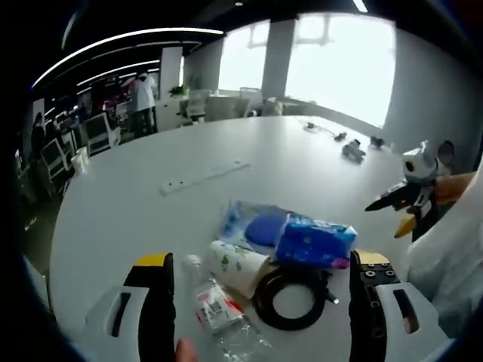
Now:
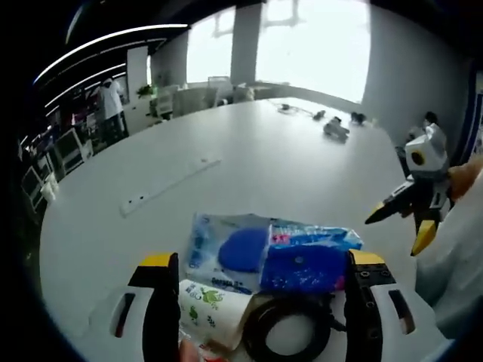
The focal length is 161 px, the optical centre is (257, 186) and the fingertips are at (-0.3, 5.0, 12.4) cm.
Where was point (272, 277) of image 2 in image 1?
[285, 249]
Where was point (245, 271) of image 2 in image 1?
[264, 244]
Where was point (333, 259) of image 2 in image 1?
[333, 244]
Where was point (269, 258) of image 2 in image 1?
[284, 234]
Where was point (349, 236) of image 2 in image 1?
[348, 230]
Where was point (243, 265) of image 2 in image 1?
[263, 240]
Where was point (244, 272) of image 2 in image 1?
[263, 245]
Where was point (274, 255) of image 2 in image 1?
[289, 232]
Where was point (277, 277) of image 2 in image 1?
[289, 250]
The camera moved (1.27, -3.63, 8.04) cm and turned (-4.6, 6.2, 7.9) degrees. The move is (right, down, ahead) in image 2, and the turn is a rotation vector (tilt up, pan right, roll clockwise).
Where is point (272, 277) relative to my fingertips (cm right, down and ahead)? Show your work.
Match in image 1: (285, 249)
Lens distortion: too large to triangulate
Estimated depth: about 17.9 cm
Right of the camera: about 1.9 cm
Down from the camera: about 11.5 cm
Offset = (right, down, depth) - fingertips = (1.9, 11.5, 17.9) - (-0.3, 5.0, 12.4) = (2.2, 6.5, 5.5) cm
Would closing now pinch that exact spot? no
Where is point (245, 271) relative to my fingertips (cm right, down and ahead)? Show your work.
Match in image 1: (264, 244)
Lens distortion: too large to triangulate
Estimated depth: about 20.0 cm
Right of the camera: about -1.6 cm
Down from the camera: about 11.8 cm
Offset = (right, down, depth) - fingertips = (-1.6, 11.8, 20.0) - (-0.3, 5.0, 12.4) = (-1.3, 6.8, 7.6) cm
Would closing now pinch that exact spot? no
